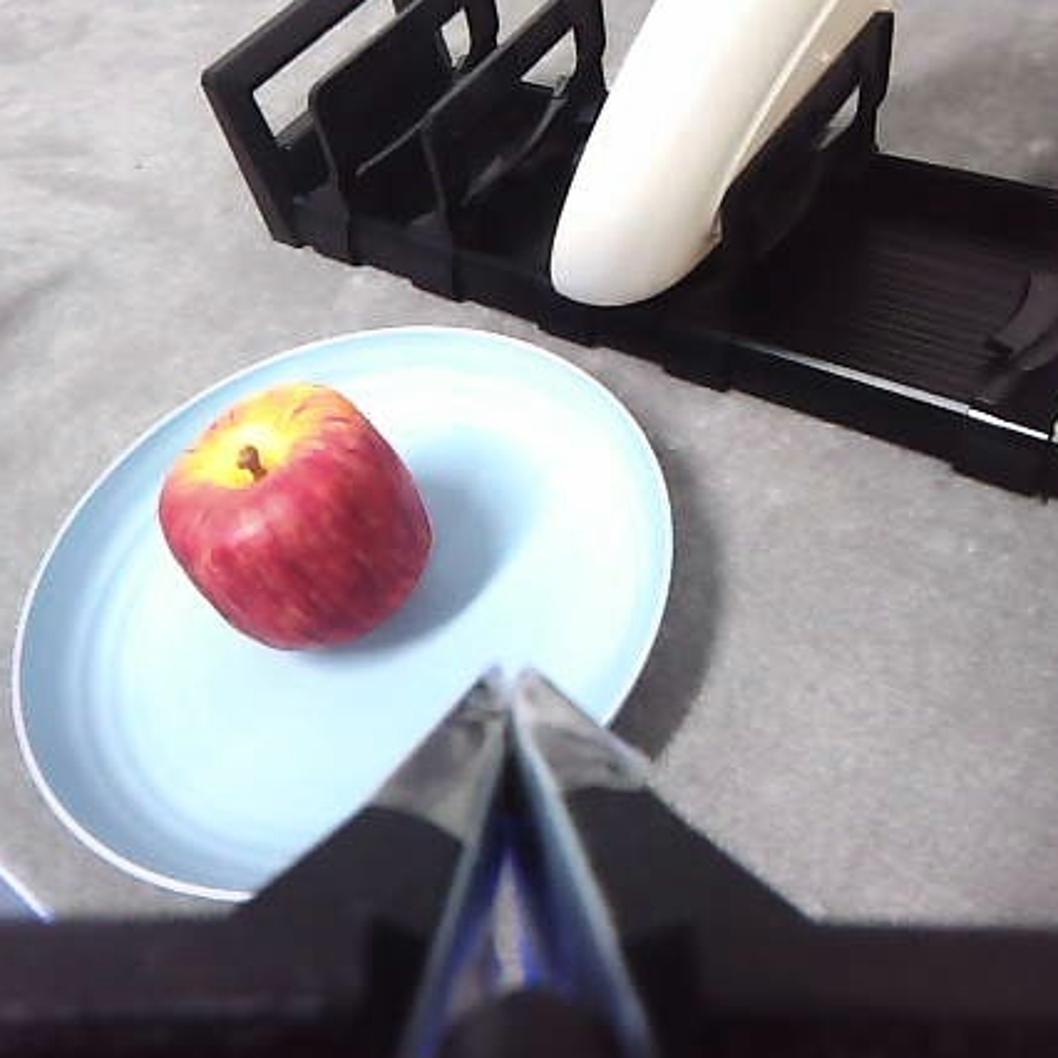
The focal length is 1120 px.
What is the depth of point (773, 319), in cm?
38.9
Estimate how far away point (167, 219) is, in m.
0.517
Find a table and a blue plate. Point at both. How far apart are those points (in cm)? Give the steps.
Table: pixel (890, 666), depth: about 30.4 cm
Blue plate: pixel (517, 492), depth: about 36.0 cm
Gap across the image: about 11.1 cm
Depth gap = 36.0 - 30.4 = 5.6 cm
Distance = sqrt(gap across the image^2 + depth gap^2) = sqrt(11.1^2 + 5.6^2) = 12.4 cm
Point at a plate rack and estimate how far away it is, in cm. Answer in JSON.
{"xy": [865, 294], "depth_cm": 38.9}
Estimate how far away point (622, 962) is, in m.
0.073
